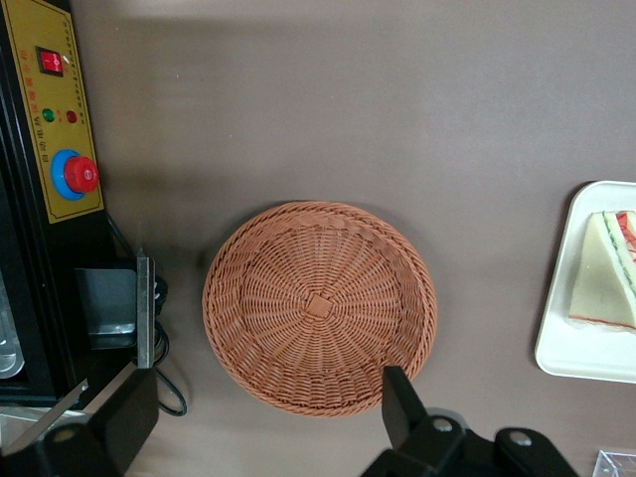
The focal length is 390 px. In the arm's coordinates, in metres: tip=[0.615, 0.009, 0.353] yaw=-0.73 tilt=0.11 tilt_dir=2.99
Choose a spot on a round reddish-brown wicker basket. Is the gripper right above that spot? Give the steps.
Round reddish-brown wicker basket: at (319, 295)
Going straight down, the gripper lands at: (333, 226)
Offset right in the picture: about -0.020 m
Offset up in the picture: about -0.094 m
Picture right, in the arm's axes = (cos(yaw), sin(yaw)) = (cos(-0.73), sin(-0.73)) = (0.745, -0.667)
Picture up, in the arm's axes = (-sin(yaw), cos(yaw)) = (0.667, 0.745)
Move = offset right * picture right + offset up * picture up = -0.020 * (0.745, -0.667) + (-0.094) * (0.667, 0.745) = (-0.078, -0.057) m
Target = tip + move = (0.615, 0.009) + (-0.078, -0.057) = (0.537, -0.048) m
Length of the move = sqrt((-0.078)^2 + (-0.057)^2) = 0.097 m
Lined up (within 0.02 m)? 0.097 >= 0.02, so no
